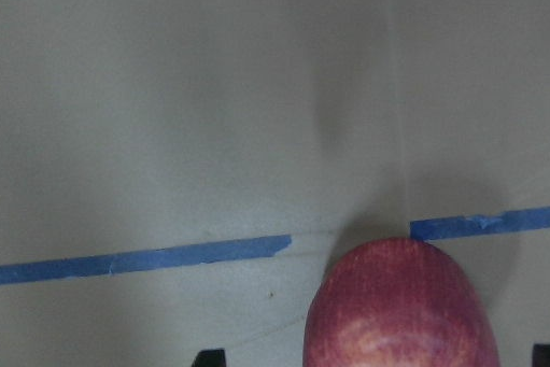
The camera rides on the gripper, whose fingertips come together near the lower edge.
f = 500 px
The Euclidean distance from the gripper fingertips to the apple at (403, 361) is 9 mm.
